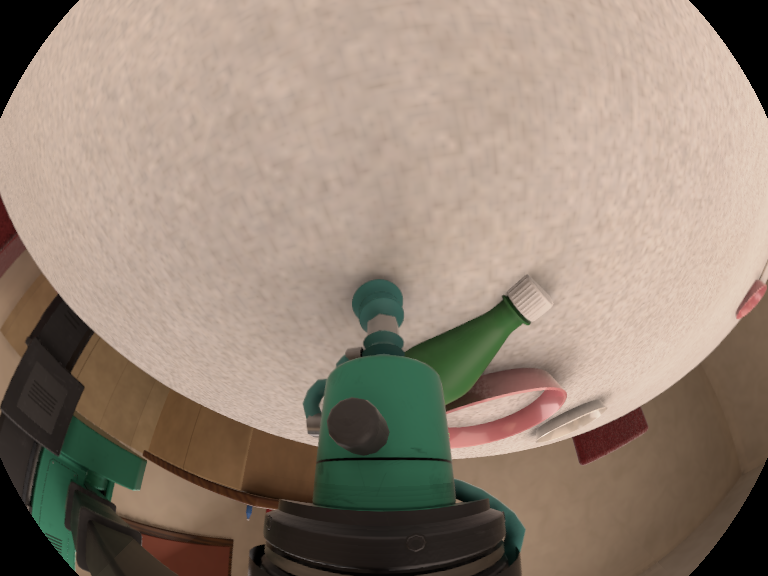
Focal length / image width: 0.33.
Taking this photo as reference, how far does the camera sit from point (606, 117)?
62 mm

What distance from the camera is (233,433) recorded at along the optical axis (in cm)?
71.8

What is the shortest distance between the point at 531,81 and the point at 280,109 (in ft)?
0.308

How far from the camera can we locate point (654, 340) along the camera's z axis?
18.8 centimetres

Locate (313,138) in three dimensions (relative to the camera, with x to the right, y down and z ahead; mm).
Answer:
(-26, -55, 79)

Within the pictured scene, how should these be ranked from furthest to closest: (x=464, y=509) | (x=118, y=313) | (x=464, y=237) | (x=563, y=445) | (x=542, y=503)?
(x=563, y=445) > (x=542, y=503) > (x=118, y=313) > (x=464, y=237) > (x=464, y=509)

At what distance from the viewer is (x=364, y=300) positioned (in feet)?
0.364

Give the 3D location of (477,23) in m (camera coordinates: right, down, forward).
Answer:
(0.032, -0.091, 0.048)

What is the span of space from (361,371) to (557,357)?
19.9cm

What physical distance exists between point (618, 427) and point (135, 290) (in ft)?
4.899

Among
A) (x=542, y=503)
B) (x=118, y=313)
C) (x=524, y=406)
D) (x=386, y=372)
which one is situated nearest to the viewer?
(x=386, y=372)

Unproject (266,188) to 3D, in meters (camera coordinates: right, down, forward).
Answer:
(-0.048, -0.041, 0.091)

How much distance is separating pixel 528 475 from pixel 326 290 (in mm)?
3807

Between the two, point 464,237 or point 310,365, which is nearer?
point 464,237

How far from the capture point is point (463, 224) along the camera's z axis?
10.3 cm

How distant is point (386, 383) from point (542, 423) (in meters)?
0.428

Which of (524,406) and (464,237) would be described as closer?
(464,237)

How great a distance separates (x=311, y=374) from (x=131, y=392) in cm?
215.3

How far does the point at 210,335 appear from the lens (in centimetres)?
15.7

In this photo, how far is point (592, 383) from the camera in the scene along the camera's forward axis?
238 mm

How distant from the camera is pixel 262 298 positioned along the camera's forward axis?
0.131 meters

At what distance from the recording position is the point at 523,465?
2.425 m

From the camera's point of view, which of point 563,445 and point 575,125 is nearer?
point 575,125
